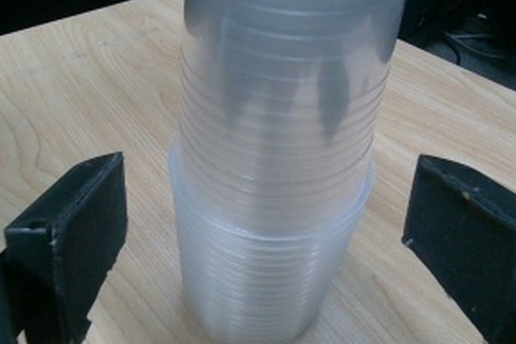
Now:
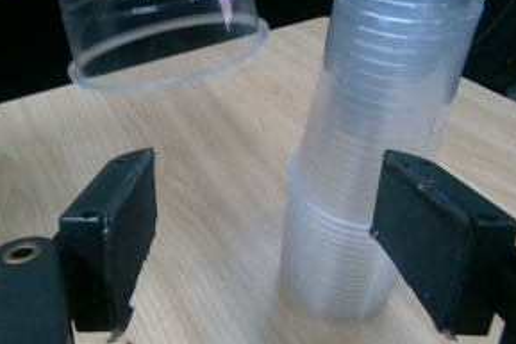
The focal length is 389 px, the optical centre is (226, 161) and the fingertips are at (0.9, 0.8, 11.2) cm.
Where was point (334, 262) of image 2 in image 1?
[245, 286]
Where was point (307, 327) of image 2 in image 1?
out of view
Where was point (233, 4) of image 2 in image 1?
out of view
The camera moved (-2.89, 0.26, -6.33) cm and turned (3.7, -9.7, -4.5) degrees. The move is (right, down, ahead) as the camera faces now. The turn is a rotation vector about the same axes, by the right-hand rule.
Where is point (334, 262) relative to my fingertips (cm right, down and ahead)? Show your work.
Match in image 1: (245, 286)
Lens distortion: small
With the camera's turn undone = (245, 286) rotated by (-3.7, 9.7, 4.5) degrees = (302, 321)
Disparity in y = 321 - 262 = 59 px
Pixels from centre = 321 - 161 = 160 px
Depth = (focal length * move down - pixels from centre * move ahead) / disparity = (389 * 0.26 - 160 * (-6.33)) / 59 = (101.14 - (-1012.8)) / 59 = 1113.94 / 59 = 18.9 cm
Right of the camera = (x - centre x) * depth / focal length = (334 - 226) * 18.9 / 389 = 5.2 cm
Down from the camera = (y - centre y) * depth / focal length = (262 - 161) * 18.9 / 389 = 4.9 cm
Offset = (right, down, depth) - fingertips = (5.2, 4.9, 18.9) - (0.9, 0.8, 11.2) = (4.3, 4.1, 7.7) cm
Would the fingertips close on that exact spot? no
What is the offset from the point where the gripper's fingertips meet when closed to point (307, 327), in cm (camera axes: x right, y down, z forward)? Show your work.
Match in image 1: out of view, so can't triangulate
Depth ~ 22.7 cm
Right of the camera = (x - centre x) * depth / focal length = (307 - 226) * 22.7 / 389 = 4.7 cm
Down from the camera = (y - centre y) * depth / focal length = (327 - 161) * 22.7 / 389 = 9.7 cm
Offset = (right, down, depth) - fingertips = (4.7, 9.7, 22.7) - (0.9, 0.8, 11.2) = (3.8, 8.9, 11.5) cm
Would the fingertips close on that exact spot? no
